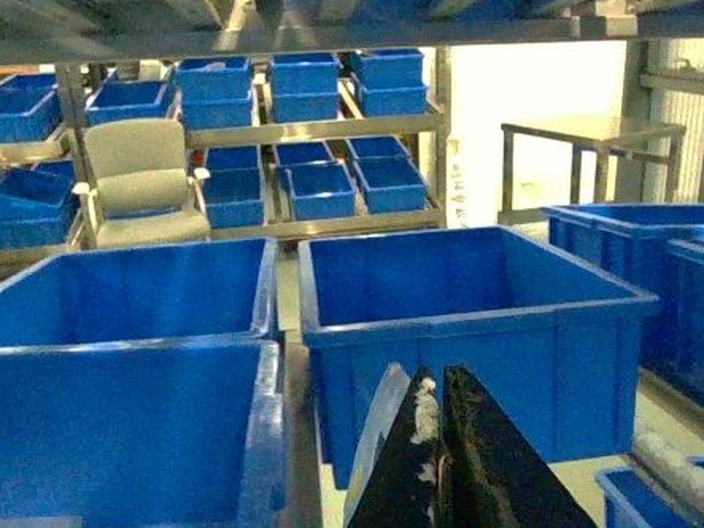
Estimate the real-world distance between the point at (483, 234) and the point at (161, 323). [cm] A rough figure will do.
Just about 51 cm.
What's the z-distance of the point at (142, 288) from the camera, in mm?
It's 972 mm away.
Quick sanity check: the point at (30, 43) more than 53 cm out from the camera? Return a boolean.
true
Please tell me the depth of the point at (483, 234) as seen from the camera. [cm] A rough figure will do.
100 cm.
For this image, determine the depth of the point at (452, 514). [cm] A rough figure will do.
9 cm, roughly.
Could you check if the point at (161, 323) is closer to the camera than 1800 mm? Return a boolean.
true
